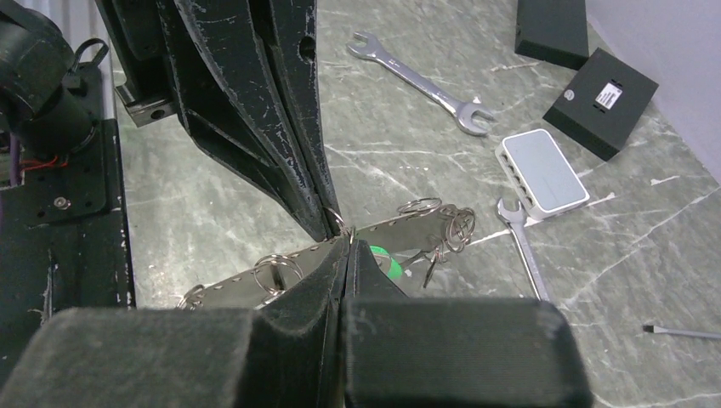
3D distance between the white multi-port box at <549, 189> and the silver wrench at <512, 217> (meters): 0.05
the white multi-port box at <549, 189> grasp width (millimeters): 73
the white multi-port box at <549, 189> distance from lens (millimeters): 422
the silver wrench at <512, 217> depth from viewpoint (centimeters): 42
